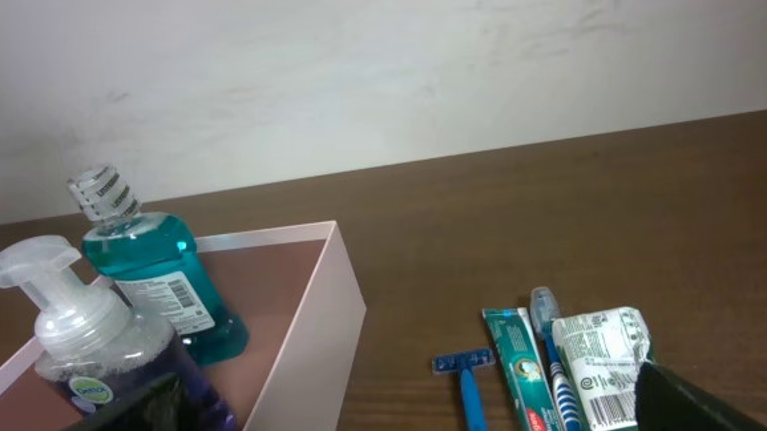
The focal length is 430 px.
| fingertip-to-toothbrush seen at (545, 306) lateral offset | 10.5 cm right |
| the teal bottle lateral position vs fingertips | 17.5 cm left |
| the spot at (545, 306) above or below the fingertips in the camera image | above |
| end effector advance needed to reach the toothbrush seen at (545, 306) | 18.7 cm |
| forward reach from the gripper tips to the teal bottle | 19.0 cm |
